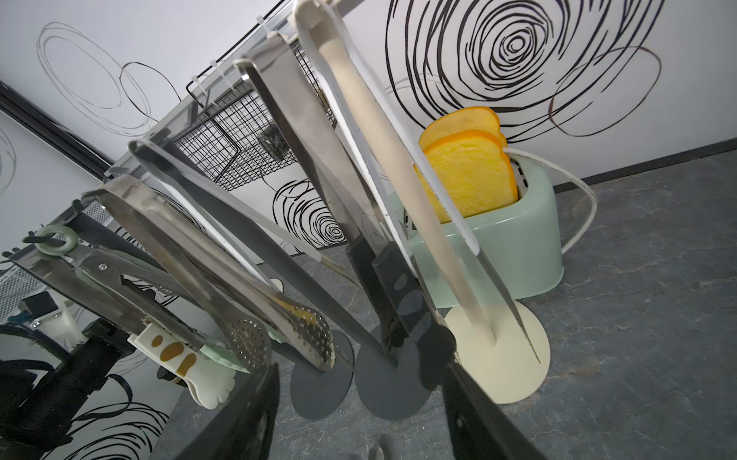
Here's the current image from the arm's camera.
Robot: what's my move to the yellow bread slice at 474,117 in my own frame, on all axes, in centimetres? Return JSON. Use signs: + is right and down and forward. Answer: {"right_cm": 13, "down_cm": -6, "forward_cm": 26}
